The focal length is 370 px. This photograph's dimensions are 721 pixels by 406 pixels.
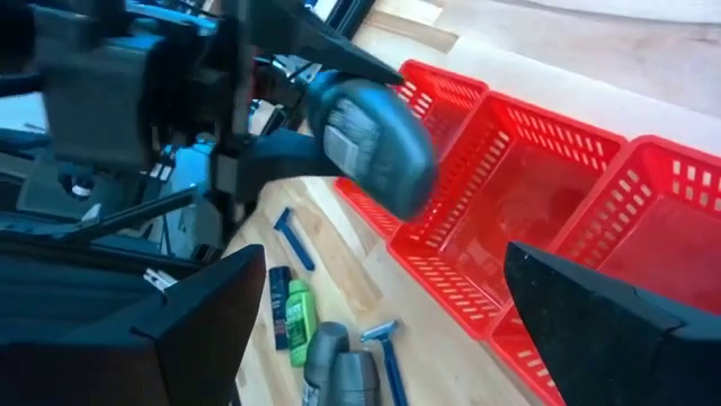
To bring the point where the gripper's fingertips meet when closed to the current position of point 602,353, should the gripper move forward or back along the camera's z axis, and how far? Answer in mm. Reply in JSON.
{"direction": "back", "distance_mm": 34}

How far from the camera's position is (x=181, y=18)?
0.549 feet

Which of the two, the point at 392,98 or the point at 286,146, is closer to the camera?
the point at 392,98

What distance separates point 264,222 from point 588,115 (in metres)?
0.465

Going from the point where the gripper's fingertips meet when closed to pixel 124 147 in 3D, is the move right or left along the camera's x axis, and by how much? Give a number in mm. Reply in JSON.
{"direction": "left", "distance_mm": 98}

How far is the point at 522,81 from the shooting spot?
0.333 metres

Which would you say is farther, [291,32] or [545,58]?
[545,58]

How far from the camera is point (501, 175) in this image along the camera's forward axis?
0.318 meters

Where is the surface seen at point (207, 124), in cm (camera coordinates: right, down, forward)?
(-7.5, -3.8, 18.2)

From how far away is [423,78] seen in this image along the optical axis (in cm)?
36.8

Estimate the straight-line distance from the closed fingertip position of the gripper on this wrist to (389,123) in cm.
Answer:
6.1

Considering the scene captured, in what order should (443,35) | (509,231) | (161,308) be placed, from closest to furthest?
(161,308) < (509,231) < (443,35)

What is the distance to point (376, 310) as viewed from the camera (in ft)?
1.240

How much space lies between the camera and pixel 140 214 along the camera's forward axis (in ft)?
1.820

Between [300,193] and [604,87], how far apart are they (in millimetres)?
390

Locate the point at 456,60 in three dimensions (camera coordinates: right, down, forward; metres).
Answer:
(0.107, -0.153, 0.397)

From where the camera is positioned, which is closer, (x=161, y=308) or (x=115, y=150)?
(x=161, y=308)

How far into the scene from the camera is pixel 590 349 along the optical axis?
0.079 metres

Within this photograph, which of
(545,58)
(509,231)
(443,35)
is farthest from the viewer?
(443,35)

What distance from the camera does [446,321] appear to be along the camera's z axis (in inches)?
12.55

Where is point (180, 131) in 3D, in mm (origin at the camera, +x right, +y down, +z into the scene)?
(-86, -34, 178)

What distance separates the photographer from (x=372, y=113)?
0.152 m

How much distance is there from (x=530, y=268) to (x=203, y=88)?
0.503 ft

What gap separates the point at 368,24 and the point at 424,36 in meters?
0.131

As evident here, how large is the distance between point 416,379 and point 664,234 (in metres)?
0.219

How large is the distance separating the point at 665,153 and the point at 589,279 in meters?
0.169

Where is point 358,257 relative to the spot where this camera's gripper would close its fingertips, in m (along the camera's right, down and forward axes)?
(-0.010, 0.046, 0.310)
